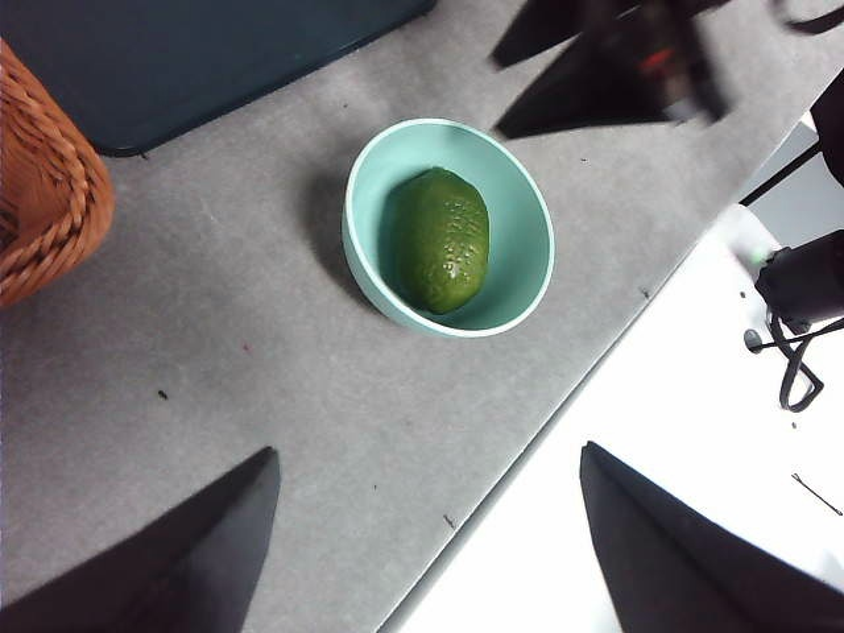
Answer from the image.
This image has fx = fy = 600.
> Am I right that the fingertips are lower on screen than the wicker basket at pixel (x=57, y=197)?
yes
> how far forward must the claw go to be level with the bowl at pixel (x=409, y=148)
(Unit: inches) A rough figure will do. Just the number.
9
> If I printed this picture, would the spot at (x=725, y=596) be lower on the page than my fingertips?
yes
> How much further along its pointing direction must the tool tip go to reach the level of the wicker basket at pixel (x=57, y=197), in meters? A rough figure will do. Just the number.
0.13
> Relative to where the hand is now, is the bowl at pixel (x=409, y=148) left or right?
left
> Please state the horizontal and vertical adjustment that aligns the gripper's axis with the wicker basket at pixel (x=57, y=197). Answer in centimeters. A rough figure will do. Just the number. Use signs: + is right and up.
[-15, 3]
